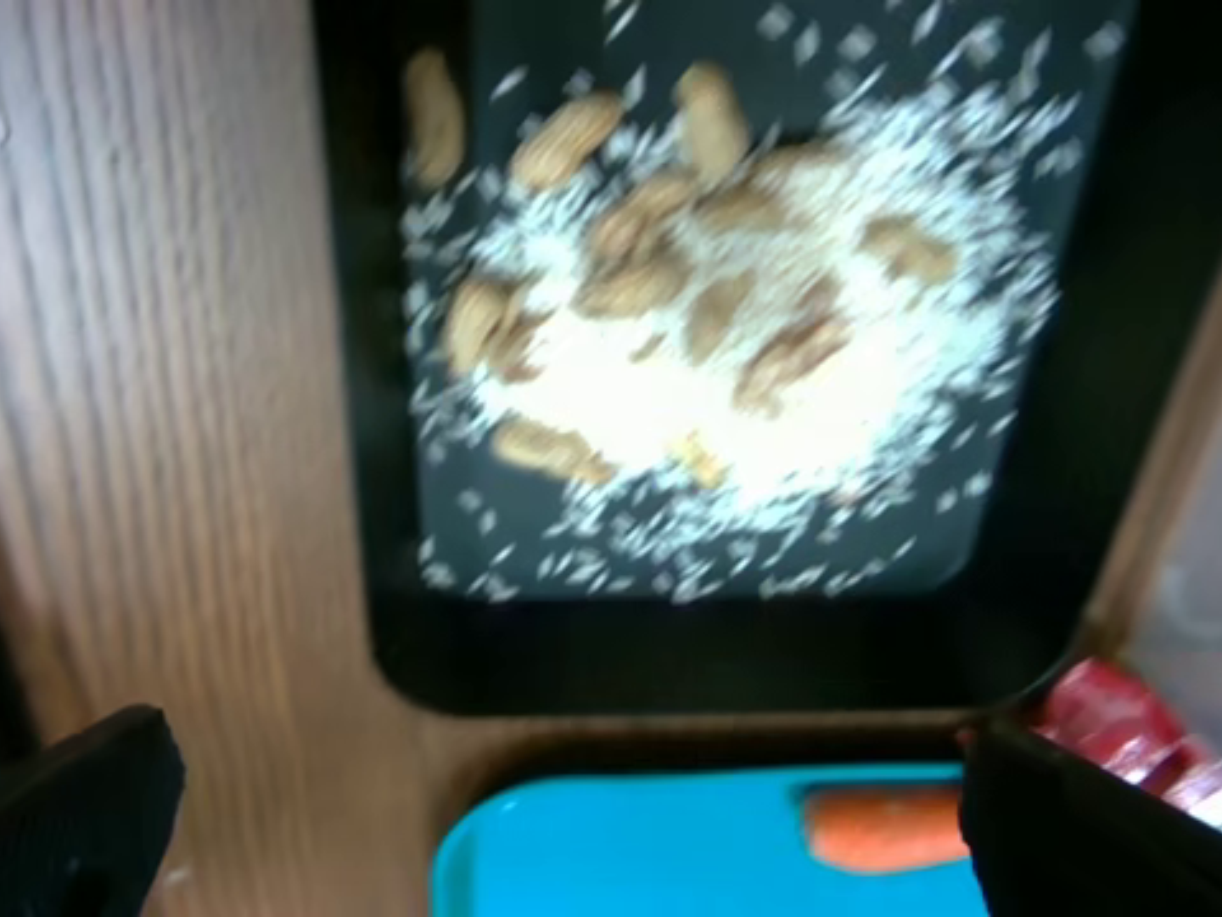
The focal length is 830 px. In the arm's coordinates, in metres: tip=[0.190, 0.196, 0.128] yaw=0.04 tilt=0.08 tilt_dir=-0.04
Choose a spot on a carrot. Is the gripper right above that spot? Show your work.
Carrot: pixel (884, 829)
Going straight down, the gripper lands at: (530, 370)
Offset right in the image ≈ 0.118 m
Offset up in the image ≈ -0.162 m
Image right, in the arm's axes = (cos(yaw), sin(yaw)) = (cos(0.04), sin(0.04)) = (0.999, 0.040)
Image up, in the arm's axes = (-sin(yaw), cos(yaw)) = (-0.040, 0.999)
Move = offset right * image right + offset up * image up = 0.118 * (0.999, 0.040) + (-0.162) * (-0.040, 0.999) = (0.124, -0.157) m
New position = tip + move = (0.190, 0.196) + (0.124, -0.157) = (0.314, 0.039) m
Distance to move = sqrt(0.124^2 + (-0.157)^2) = 0.200 m
Lined up (within 0.02 m)? 0.200 >= 0.02, so no
